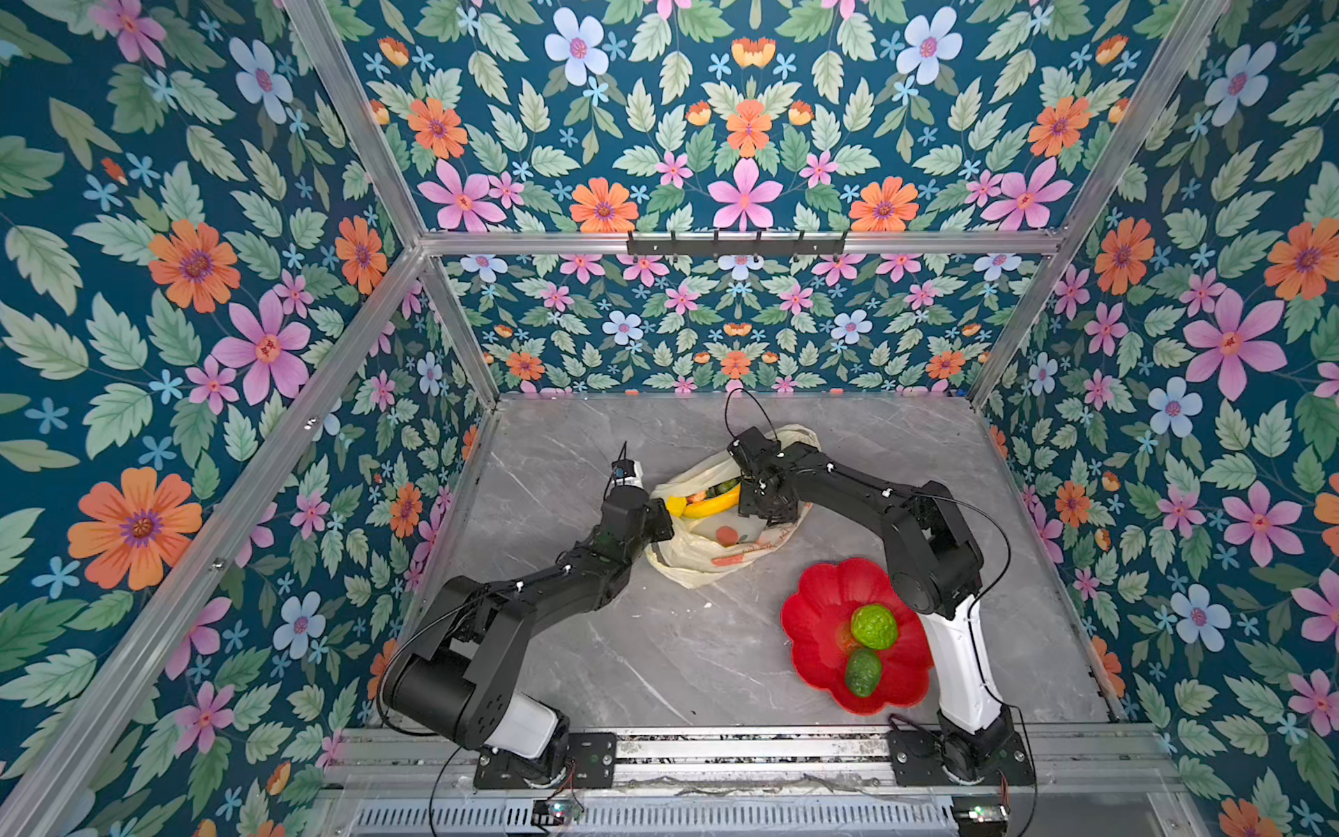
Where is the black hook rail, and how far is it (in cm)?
(803, 245), 93.6 cm
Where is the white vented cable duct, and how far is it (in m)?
(775, 817), 0.716 m
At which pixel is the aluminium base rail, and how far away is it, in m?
(822, 765), 0.755 m
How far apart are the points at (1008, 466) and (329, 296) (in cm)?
133.4
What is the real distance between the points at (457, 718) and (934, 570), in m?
0.49
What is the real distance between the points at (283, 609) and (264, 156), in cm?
58.8
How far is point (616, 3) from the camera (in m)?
0.69
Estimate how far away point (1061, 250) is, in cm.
94.8
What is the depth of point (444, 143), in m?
0.82
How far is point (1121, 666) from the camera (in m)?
0.85
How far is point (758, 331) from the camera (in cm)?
113.8
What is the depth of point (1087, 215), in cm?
89.6
